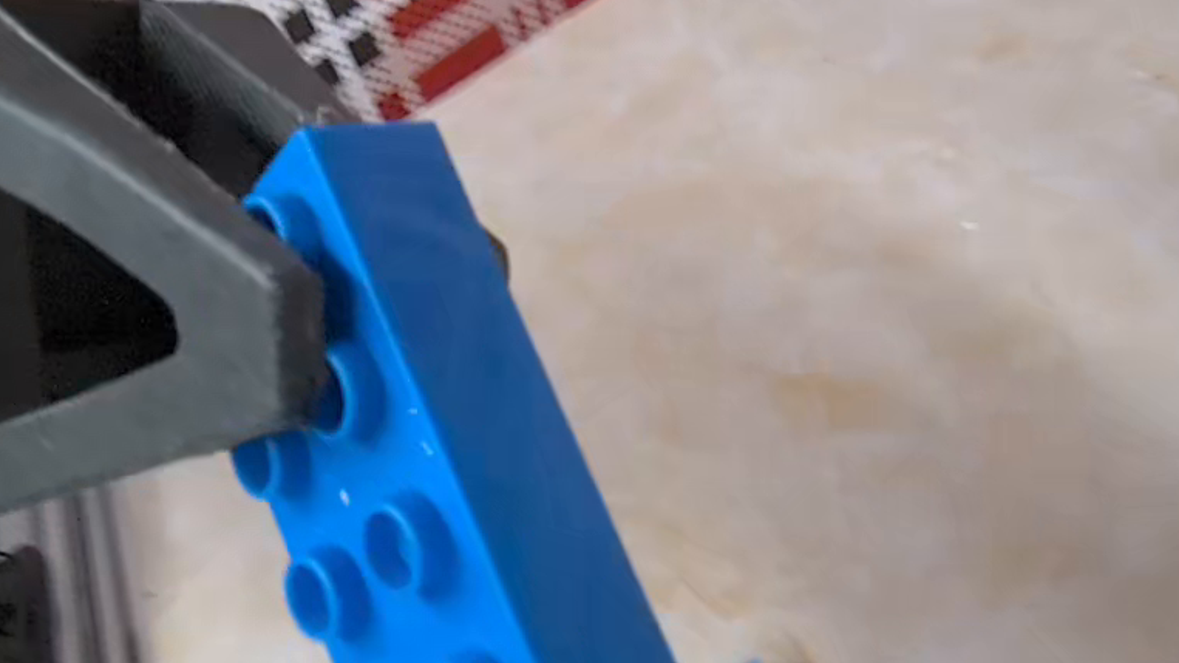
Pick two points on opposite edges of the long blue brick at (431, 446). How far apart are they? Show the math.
Physical size ~ 3.3 cm
Endpoints: (272, 515), (554, 393)
Size in the image = sqrt((554 - 272)**2 + (515 - 393)**2) = 307 px
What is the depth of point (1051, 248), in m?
0.406
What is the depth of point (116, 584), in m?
0.501
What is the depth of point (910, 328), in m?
0.410
